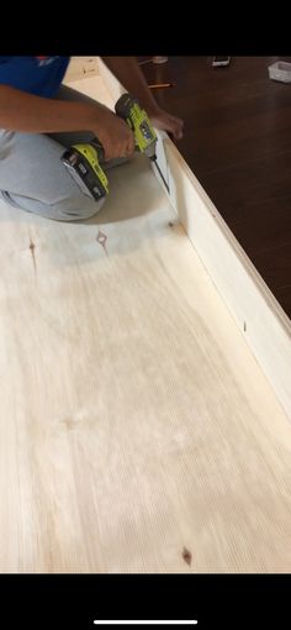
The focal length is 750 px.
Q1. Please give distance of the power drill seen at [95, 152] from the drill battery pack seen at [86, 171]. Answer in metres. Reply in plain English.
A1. A straight line from the power drill seen at [95, 152] to the drill battery pack seen at [86, 171] would be 0.046 metres long.

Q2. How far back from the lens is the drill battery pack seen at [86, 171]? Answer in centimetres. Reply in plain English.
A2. Looking through the camera, the drill battery pack seen at [86, 171] is about 149.8 centimetres away.

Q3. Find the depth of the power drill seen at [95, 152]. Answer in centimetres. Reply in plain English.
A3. The estimated depth of the power drill seen at [95, 152] from the camera is 151.4 centimetres.

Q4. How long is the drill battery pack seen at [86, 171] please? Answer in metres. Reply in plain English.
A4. The longest side of the drill battery pack seen at [86, 171] is approximately 0.117 metres.

